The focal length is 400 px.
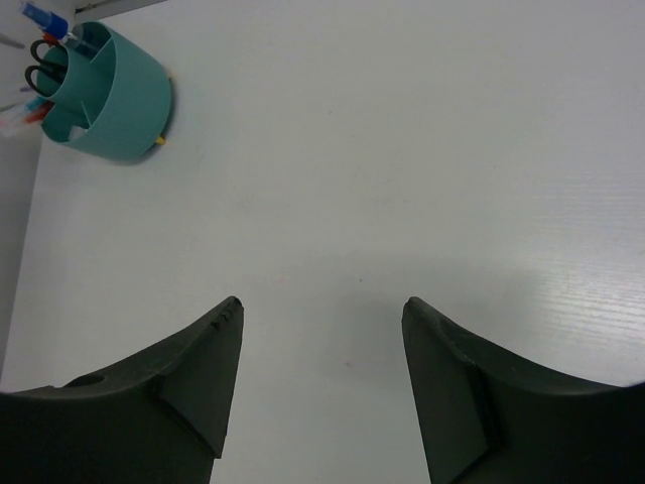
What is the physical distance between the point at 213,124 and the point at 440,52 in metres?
0.272

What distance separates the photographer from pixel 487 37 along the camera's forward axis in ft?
1.142

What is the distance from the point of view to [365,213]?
0.379 meters

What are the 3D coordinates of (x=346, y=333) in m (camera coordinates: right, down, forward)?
(0.018, 0.083, 0.374)

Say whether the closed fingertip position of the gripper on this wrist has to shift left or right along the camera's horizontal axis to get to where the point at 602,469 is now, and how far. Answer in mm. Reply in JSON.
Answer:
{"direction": "right", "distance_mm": 35}

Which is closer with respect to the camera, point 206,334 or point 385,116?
point 206,334

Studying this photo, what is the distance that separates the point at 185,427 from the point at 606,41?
38.8cm

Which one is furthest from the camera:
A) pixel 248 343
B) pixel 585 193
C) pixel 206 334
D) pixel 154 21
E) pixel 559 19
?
pixel 154 21

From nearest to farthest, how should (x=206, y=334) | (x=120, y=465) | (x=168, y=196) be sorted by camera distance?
(x=120, y=465) → (x=206, y=334) → (x=168, y=196)

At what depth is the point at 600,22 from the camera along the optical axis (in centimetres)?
31.1

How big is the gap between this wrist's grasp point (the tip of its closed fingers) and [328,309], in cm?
23.9

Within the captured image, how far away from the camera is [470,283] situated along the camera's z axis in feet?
1.084

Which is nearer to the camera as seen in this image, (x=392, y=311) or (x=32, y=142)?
(x=392, y=311)

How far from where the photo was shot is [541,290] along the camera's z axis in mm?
307

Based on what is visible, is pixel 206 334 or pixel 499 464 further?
pixel 206 334

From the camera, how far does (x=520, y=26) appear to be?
337mm

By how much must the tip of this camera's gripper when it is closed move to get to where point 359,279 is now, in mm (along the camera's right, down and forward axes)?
(32, 10, 226)

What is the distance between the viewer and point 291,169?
0.422m

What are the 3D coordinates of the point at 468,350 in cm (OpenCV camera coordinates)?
(3.3, 2.5, 9.2)

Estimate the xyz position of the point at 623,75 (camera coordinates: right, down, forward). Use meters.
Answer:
(0.226, -0.130, 0.300)

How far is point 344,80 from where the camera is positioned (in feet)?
1.335

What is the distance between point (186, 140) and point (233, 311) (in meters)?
0.421

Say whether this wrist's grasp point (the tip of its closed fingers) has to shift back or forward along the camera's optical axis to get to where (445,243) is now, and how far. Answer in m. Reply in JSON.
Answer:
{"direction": "forward", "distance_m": 0.194}

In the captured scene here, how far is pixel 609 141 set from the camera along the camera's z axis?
29.8 centimetres

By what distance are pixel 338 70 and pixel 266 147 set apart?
11.2 cm

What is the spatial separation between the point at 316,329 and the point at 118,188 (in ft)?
1.174

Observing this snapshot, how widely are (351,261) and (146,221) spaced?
11.49 inches
